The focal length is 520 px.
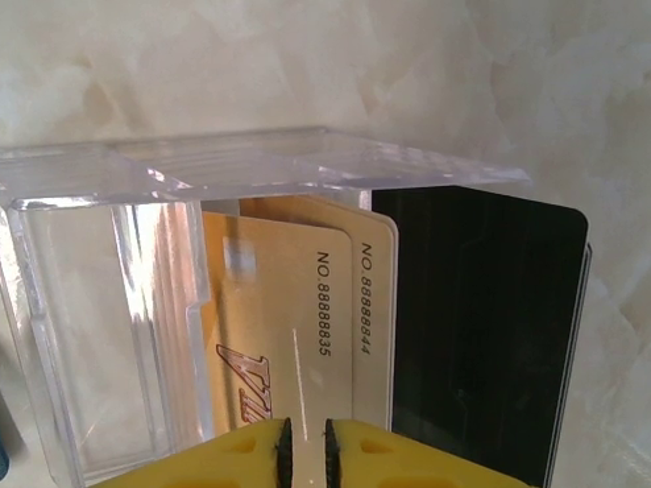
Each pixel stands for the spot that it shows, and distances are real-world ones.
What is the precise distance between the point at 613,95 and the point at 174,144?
15.1 centimetres

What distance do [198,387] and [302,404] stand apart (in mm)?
63

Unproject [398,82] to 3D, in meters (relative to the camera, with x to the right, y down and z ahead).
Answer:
(0.022, -0.049, 0.157)

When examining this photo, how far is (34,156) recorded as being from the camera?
13.1 centimetres

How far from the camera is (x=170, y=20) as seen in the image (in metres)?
0.132

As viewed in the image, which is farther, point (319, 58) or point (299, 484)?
point (319, 58)

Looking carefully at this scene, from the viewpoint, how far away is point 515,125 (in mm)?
176

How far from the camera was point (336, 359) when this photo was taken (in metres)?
0.110

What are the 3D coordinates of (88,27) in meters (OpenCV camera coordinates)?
(-0.059, -0.054, 0.126)

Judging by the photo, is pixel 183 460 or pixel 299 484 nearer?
pixel 183 460

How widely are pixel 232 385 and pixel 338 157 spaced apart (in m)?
0.073

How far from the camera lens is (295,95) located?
0.487 ft

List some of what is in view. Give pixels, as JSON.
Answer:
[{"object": "black card", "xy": [485, 322]}]

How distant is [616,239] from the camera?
0.683 feet

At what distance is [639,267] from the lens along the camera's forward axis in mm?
218

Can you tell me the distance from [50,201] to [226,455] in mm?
89

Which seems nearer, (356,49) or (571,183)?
(356,49)

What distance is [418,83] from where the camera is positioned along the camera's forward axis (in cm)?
15.9
